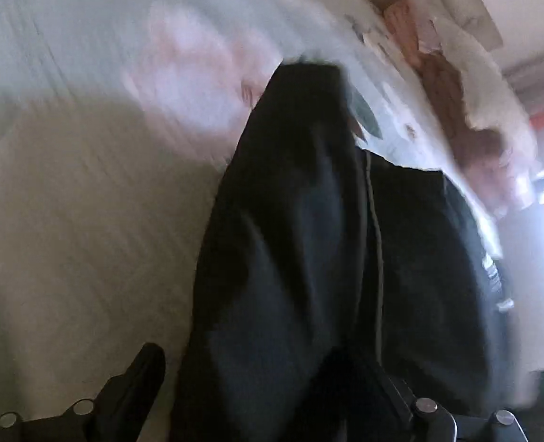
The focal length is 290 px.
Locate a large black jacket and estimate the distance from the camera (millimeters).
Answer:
[311,276], 104 millimeters

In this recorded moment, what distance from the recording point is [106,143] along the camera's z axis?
0.125 metres

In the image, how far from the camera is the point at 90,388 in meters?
0.085

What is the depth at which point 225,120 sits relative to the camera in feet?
0.605

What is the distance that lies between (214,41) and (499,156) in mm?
901

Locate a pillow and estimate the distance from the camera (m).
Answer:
[468,86], 0.779 m

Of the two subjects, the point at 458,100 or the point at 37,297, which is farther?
the point at 458,100

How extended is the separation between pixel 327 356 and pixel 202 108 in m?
0.157

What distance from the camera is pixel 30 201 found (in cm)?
9.3

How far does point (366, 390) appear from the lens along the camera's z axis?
0.080m

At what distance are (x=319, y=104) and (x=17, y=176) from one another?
14.3 cm

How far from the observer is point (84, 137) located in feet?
0.385

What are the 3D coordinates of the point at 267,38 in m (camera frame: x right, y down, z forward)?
(-0.002, -0.194, 0.264)

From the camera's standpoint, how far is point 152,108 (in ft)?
0.487

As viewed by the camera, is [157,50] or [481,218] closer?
[157,50]

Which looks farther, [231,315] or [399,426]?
[231,315]

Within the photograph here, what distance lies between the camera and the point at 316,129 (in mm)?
127

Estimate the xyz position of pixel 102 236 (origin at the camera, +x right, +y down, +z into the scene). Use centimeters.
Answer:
(-7.3, 0.4, 11.1)
